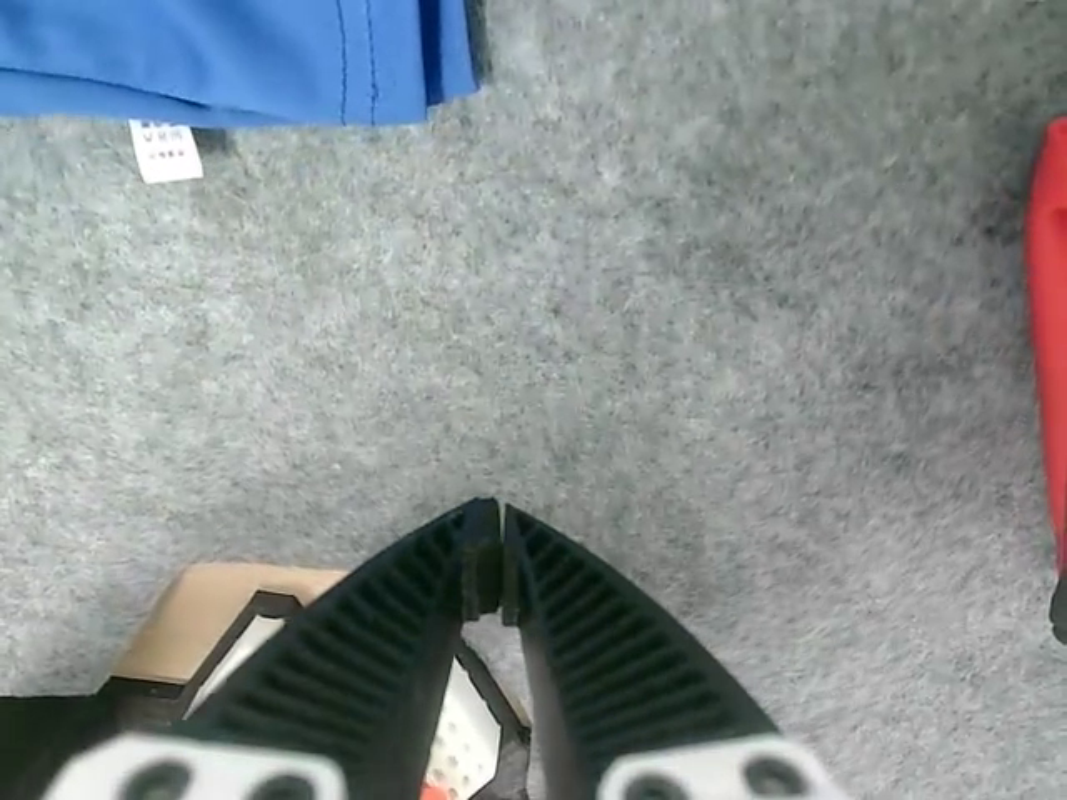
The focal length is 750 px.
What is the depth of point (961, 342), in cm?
18.9
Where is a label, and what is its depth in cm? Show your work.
Pixel: (160, 149)
Edges: (135, 153), (195, 146)
Span in pixels = √((195 - 135)² + (153 - 146)²) = 60 px
Actual span ≈ 1.6 cm
Depth = focal length · actual span / span in pixels = 750 · 1.6 / 60 = 20.0 cm
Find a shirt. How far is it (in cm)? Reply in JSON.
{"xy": [252, 50], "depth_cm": 16.1}
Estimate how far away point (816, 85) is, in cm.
16.0
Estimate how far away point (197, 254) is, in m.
0.196
